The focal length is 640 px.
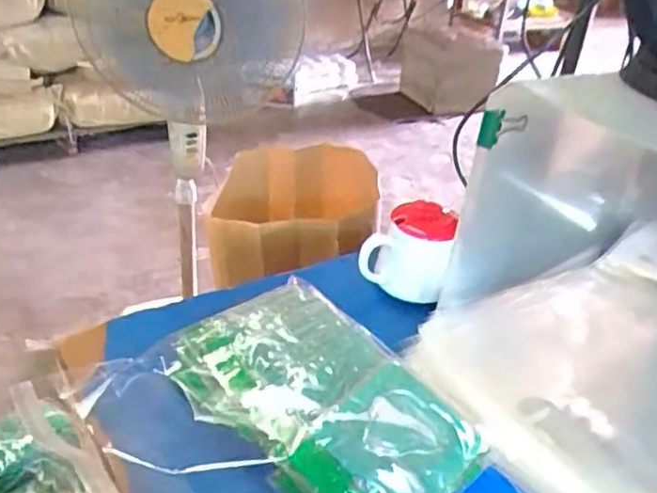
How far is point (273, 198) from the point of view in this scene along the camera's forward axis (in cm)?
123.9

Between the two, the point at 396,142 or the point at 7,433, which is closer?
the point at 7,433

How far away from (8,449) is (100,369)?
957 millimetres

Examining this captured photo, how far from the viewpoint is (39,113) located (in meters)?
2.39

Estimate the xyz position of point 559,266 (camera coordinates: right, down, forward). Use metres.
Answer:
(0.276, 0.025, 0.766)

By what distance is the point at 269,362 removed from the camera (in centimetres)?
55.7

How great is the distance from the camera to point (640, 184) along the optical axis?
76.1 centimetres

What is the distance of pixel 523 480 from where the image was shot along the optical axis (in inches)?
20.75

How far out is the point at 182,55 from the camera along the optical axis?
4.035 feet

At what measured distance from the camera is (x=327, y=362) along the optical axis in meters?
0.55

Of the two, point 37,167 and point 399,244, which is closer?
point 399,244

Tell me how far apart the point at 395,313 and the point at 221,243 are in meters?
0.40

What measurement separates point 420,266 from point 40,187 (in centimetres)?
209.4

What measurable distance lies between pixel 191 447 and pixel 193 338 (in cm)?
10.7

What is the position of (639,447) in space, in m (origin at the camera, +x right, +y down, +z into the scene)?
(0.360, 0.232, 0.731)

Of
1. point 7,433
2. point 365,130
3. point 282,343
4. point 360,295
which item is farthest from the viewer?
point 365,130

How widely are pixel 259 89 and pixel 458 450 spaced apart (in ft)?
7.82

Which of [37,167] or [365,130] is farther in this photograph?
[365,130]

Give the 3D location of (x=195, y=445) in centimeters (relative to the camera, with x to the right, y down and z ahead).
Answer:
(-11.0, 16.4, 52.0)

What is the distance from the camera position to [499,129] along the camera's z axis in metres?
0.57

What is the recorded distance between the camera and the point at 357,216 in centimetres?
100.8

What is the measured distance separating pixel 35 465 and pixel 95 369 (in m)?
0.92

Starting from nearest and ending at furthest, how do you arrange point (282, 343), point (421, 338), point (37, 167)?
point (282, 343)
point (421, 338)
point (37, 167)
